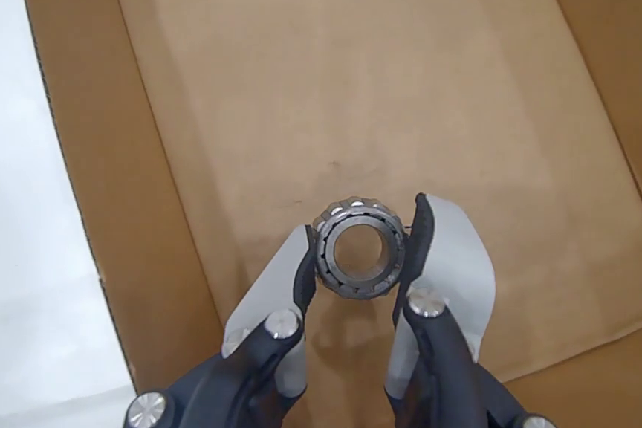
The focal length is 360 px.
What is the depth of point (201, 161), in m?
0.169
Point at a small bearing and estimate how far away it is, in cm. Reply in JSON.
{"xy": [355, 212], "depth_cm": 12.0}
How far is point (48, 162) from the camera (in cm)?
18.1
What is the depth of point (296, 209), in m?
0.164
